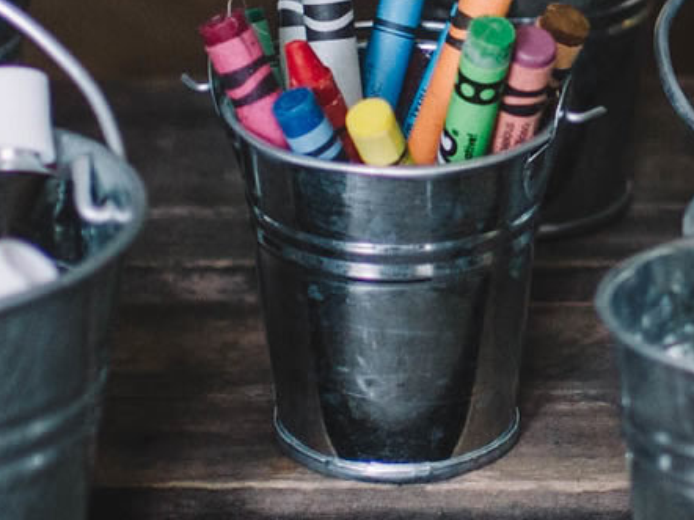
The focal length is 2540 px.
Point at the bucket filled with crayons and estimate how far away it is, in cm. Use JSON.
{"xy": [388, 219], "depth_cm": 46.6}
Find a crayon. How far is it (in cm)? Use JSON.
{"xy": [470, 7], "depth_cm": 47.0}
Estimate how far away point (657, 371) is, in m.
0.414
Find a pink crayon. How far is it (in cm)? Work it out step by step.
Pixel: (244, 74)
Edge pixels: (219, 14), (281, 148)
Span in pixels = √((281 - 219)² + (148 - 14)²) = 148 px
Actual span ≈ 2.7 cm
Depth = focal length · actual span / span in pixels = 2540 · 2.7 / 148 = 46.3 cm
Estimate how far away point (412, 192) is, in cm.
46.2
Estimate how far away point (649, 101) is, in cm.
64.9
